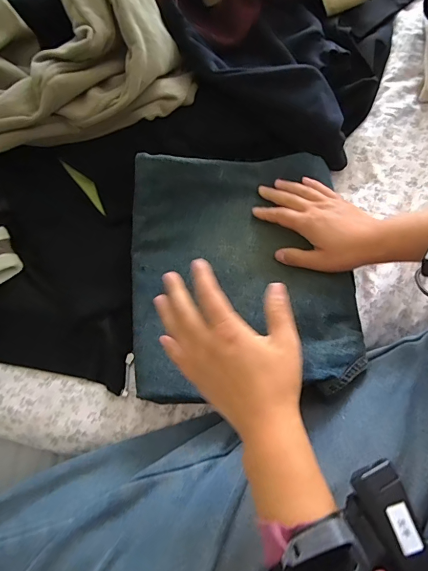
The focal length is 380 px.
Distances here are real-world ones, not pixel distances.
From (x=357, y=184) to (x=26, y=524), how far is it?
1.810 feet

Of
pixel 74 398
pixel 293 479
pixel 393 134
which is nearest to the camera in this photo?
pixel 293 479

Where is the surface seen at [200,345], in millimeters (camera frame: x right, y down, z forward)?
(-11, 51, 320)

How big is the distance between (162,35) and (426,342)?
468mm

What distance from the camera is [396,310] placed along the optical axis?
44.6 centimetres

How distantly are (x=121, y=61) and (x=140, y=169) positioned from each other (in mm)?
130

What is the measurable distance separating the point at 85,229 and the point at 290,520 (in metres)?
0.401

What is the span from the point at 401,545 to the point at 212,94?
1.635 ft

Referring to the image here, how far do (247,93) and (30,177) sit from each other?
0.296 m

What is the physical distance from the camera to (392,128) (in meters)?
0.518

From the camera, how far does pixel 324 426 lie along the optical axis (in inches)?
13.75

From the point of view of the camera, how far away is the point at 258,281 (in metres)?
0.441

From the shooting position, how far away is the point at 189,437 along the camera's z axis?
1.330 feet

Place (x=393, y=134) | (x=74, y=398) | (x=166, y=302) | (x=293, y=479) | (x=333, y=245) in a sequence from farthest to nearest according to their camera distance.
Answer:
(x=393, y=134) → (x=74, y=398) → (x=333, y=245) → (x=166, y=302) → (x=293, y=479)

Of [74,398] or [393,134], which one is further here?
[393,134]

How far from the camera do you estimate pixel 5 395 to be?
17.46 inches

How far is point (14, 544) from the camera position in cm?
38.6

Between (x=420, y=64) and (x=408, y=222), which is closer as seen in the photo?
(x=408, y=222)

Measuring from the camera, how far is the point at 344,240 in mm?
392

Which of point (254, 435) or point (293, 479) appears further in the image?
point (254, 435)

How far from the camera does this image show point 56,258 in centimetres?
48.3

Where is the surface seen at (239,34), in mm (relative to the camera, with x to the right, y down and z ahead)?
(39, -378, 556)

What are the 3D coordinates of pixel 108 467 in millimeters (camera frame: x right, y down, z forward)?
(-111, 191, 405)
